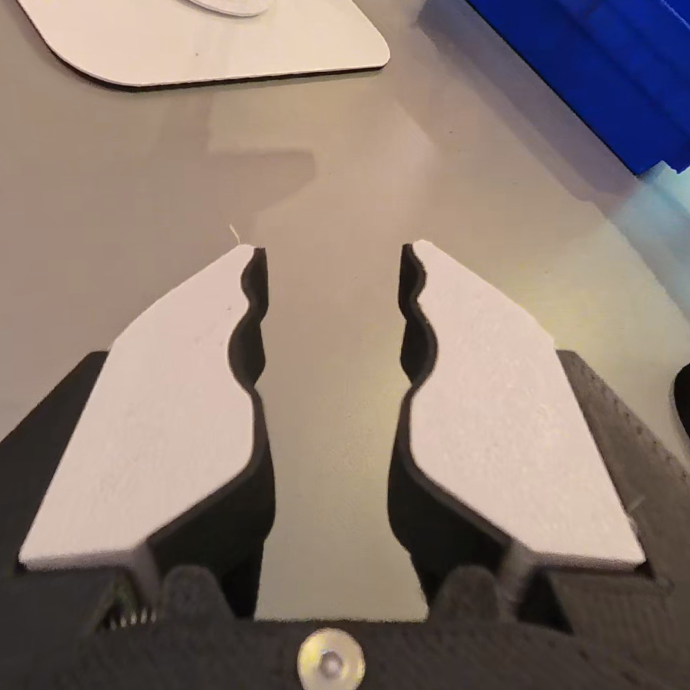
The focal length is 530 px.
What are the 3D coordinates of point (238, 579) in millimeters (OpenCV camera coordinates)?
(-32, 68, 163)

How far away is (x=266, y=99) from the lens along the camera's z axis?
271mm

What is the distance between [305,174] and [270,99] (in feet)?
0.170

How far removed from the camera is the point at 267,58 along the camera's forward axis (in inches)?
11.01

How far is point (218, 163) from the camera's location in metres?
0.234

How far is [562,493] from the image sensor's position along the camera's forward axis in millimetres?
71

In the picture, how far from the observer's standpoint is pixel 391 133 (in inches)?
12.34

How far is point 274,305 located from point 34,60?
143mm

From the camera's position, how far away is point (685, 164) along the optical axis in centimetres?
43.8

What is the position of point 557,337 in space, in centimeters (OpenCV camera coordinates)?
(11.7, -0.6, 30.1)

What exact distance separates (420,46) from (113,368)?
387mm

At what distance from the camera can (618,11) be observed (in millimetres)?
405

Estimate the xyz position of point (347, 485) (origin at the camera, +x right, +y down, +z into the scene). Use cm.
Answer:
(0.0, 4.9, 19.6)

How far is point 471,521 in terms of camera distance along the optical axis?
2.67 inches

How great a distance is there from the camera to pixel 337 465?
197mm
